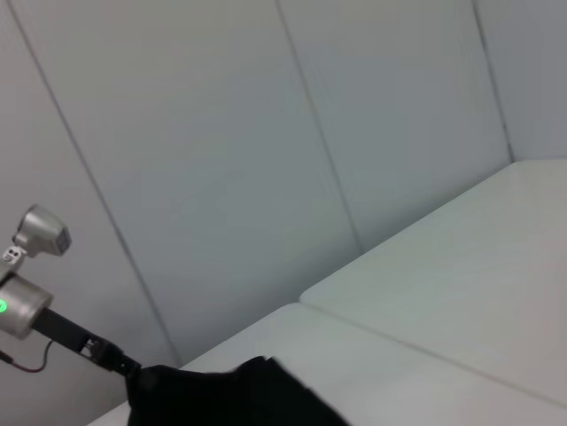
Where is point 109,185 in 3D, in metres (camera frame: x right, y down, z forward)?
(-0.275, -0.044, 0.827)

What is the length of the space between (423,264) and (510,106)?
0.427 meters

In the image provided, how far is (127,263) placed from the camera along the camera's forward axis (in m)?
0.852

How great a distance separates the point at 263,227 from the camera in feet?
3.085

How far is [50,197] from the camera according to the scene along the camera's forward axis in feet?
2.611

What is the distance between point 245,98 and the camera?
895mm

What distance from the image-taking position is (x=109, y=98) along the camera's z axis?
81.0cm

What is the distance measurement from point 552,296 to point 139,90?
63.7 centimetres

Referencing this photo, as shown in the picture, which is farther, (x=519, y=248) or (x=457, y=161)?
(x=457, y=161)

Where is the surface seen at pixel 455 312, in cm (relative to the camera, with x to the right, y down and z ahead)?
(20.9, 12.3, 67.7)

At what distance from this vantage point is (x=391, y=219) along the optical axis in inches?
41.33

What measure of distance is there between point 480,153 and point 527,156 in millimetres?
93

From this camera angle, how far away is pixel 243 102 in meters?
0.894

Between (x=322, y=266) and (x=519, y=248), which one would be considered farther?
(x=322, y=266)

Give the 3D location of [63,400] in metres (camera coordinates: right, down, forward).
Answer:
(-0.345, 0.285, 0.831)

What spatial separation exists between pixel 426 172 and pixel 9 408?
0.821 m

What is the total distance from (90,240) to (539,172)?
2.645 ft

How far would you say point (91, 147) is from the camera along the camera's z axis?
81.0cm

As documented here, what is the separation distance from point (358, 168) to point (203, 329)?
403 mm

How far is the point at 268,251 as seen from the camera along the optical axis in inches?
37.42
